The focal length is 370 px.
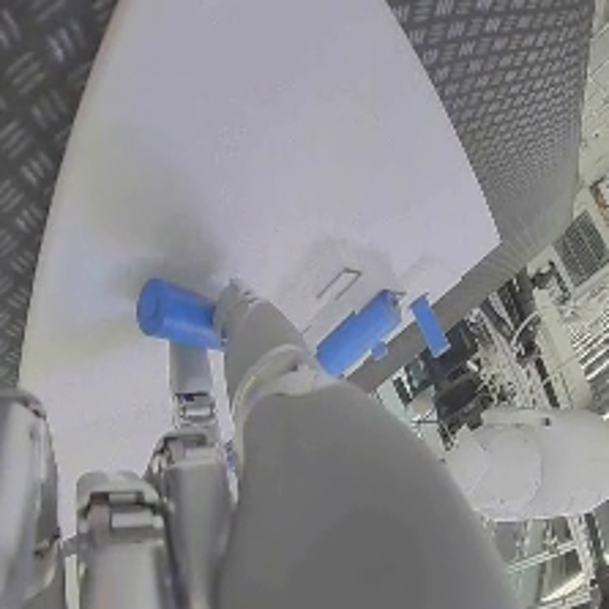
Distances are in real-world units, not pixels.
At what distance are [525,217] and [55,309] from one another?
41.4 cm

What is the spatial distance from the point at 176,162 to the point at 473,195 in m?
0.195

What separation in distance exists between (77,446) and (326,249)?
0.477 ft

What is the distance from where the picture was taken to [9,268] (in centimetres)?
8.1

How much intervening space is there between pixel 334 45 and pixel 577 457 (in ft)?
1.486

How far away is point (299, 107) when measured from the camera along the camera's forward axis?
0.104 meters

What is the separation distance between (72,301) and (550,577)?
3.404 meters

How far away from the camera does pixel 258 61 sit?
0.086 meters

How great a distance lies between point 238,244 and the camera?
13.2 cm

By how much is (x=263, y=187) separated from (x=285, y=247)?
3.4 centimetres

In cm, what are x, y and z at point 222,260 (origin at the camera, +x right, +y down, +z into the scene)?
(-2.9, -1.3, 13.2)

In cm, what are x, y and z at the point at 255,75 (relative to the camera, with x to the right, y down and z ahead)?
(-1.1, -4.7, 8.8)

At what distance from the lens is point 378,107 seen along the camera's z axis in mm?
122

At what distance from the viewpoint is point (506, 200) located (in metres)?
0.287

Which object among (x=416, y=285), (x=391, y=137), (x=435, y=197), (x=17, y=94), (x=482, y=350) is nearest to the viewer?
(x=17, y=94)

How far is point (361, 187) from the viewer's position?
0.495ft

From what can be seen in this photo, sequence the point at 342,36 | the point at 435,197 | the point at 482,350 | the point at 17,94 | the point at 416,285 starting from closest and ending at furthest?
the point at 17,94
the point at 342,36
the point at 435,197
the point at 416,285
the point at 482,350

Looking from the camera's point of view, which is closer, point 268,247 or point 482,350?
point 268,247

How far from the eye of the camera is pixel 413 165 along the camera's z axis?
160mm

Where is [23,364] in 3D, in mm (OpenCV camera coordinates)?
(-96, 11, 103)

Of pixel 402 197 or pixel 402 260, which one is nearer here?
pixel 402 197

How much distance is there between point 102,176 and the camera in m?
0.081

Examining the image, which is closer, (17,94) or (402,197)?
(17,94)
